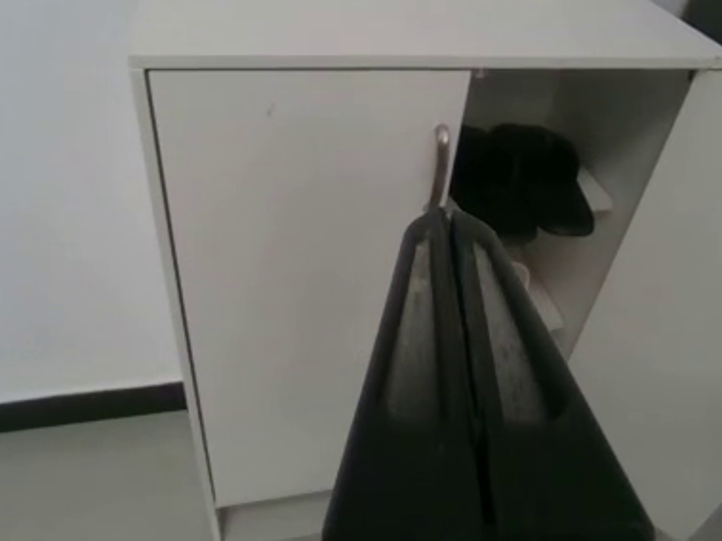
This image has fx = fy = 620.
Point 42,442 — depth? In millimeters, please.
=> 642 millimeters
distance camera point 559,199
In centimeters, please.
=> 43.2 centimeters
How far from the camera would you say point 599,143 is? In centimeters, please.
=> 44.9 centimeters
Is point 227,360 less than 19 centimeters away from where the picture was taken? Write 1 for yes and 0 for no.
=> 0
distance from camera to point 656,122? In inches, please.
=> 15.5 inches
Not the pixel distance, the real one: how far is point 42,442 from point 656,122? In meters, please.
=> 0.630 meters
